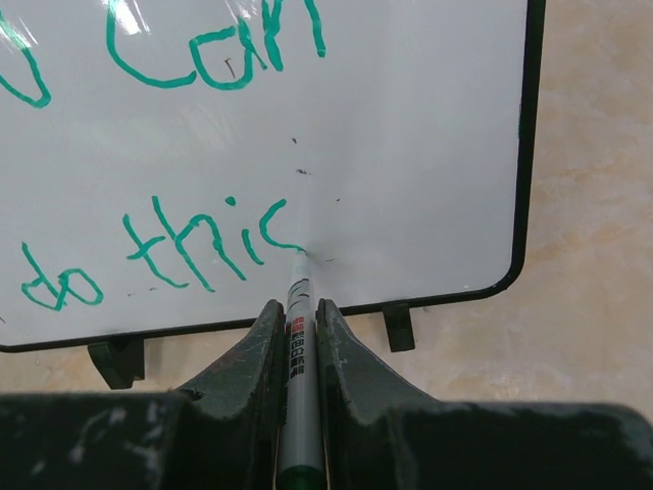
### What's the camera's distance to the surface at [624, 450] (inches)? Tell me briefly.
From the lens, the surface at [624, 450] is about 1.3 inches away.

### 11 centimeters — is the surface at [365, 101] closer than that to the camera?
Nope.

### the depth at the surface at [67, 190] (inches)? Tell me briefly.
The surface at [67, 190] lies at roughly 7.5 inches from the camera.

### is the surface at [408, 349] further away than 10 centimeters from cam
Yep.

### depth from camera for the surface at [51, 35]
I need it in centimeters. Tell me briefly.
The range from the camera to the surface at [51, 35] is 15.2 centimeters.

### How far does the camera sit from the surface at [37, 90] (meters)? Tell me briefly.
The z-distance from the camera to the surface at [37, 90] is 0.164 meters.

